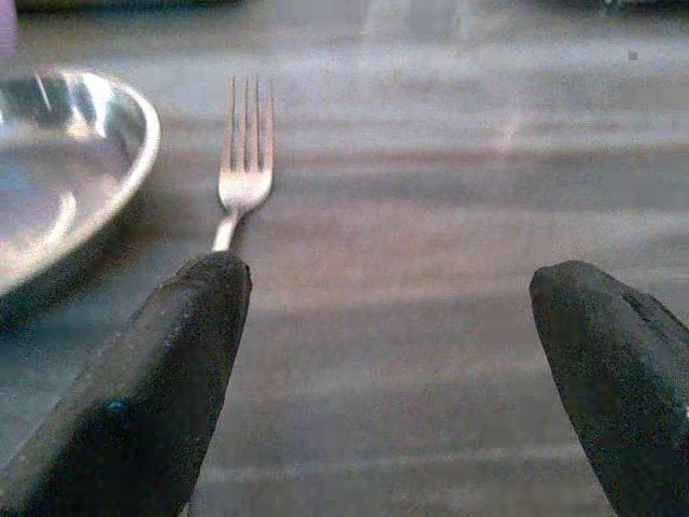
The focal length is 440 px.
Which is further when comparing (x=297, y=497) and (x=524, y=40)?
(x=524, y=40)

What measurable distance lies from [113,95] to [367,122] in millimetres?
118

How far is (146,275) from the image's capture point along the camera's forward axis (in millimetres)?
152

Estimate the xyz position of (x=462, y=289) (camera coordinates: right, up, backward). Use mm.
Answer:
(41, -12, -152)

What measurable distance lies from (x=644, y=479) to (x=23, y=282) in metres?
0.143

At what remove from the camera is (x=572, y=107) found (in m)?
0.241

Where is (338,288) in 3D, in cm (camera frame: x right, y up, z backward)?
(-0.2, -1.2, -15.1)

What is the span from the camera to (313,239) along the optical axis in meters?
0.168

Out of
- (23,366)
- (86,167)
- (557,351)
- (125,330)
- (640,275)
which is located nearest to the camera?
(125,330)

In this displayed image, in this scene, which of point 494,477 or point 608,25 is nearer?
point 494,477

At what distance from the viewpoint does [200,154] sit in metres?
0.202

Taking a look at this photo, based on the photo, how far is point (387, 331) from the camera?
0.457ft

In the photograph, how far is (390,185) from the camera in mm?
190

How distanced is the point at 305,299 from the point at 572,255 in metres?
0.101

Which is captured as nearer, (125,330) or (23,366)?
(125,330)

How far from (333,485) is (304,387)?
0.090ft

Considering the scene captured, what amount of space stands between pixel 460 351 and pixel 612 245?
82 millimetres

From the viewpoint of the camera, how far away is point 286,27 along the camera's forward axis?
31.7 cm

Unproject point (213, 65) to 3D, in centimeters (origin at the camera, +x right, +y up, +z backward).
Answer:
(-8.2, 11.8, -27.2)

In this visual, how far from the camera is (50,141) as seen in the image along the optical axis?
0.196 metres

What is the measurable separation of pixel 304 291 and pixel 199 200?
2.55 inches

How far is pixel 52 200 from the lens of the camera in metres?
0.175

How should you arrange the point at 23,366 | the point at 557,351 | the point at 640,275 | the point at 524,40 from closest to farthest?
the point at 557,351
the point at 23,366
the point at 640,275
the point at 524,40
